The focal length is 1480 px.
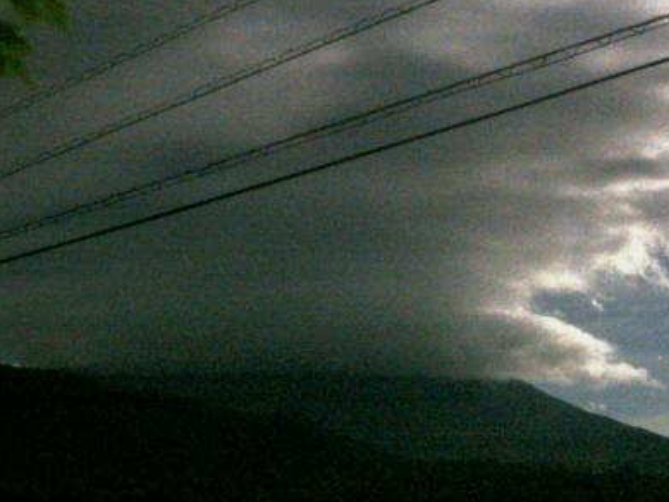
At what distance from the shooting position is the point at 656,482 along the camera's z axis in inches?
2334

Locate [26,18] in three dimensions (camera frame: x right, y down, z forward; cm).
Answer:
(-80, -60, 393)

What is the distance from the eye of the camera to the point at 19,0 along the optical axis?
391cm

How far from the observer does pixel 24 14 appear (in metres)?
3.92

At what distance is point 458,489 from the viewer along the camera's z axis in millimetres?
63573

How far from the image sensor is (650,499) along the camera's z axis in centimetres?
5697

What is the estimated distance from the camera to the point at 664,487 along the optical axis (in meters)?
58.1

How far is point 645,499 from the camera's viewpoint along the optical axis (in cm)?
5707

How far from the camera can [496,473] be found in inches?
2596

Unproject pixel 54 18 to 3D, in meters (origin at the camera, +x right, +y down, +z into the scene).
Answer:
(-0.73, -0.61, 3.93)

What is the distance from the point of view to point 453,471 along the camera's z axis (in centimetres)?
6944

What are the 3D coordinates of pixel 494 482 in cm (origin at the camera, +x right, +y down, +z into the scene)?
(690, 998, 6356)
